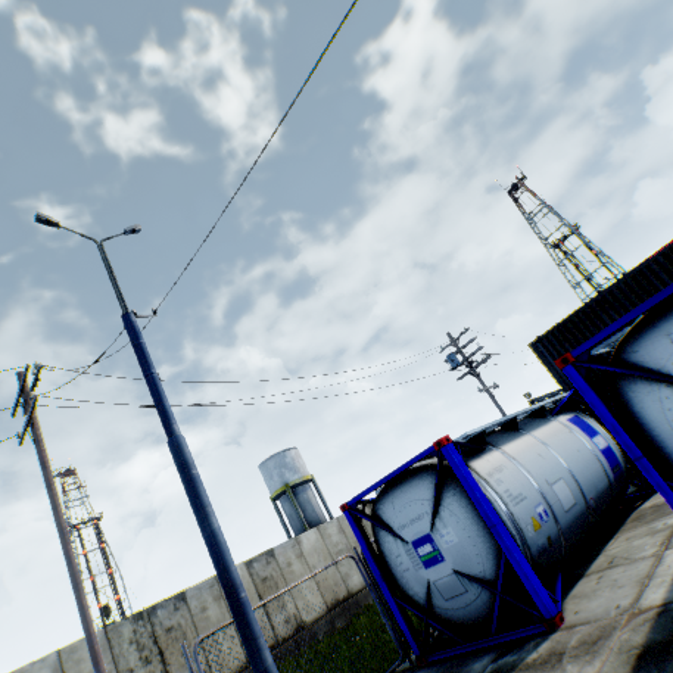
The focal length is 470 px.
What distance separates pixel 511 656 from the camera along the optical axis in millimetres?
6472

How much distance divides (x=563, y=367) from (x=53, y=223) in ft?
31.0

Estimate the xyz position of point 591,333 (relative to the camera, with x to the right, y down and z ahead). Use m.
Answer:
(10.21, -0.02, 19.46)

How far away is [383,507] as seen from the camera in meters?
8.85

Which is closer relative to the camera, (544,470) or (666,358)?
(666,358)

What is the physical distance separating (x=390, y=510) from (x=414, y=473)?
91 cm

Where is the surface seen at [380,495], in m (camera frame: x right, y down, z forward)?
(0.82, 3.09, 8.97)

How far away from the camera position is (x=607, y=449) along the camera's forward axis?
11388 millimetres

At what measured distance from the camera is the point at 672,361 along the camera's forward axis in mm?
5705

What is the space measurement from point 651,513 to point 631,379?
5.65 metres

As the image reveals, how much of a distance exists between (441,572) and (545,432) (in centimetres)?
428

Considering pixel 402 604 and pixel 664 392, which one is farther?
pixel 402 604

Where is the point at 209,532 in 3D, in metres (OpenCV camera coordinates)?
(-1.97, 3.05, 7.08)

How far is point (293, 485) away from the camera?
137 ft

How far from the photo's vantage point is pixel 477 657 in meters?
7.09

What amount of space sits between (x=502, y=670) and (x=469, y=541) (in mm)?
1802

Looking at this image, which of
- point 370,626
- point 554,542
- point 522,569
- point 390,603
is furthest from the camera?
point 370,626

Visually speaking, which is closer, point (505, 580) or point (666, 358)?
point (666, 358)

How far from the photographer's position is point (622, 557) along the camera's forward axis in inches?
319

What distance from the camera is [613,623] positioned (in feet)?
19.1

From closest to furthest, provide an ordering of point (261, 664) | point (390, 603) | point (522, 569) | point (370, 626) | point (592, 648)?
point (592, 648) < point (261, 664) < point (522, 569) < point (390, 603) < point (370, 626)

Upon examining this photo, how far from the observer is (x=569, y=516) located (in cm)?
875

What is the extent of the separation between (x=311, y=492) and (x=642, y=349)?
1566 inches
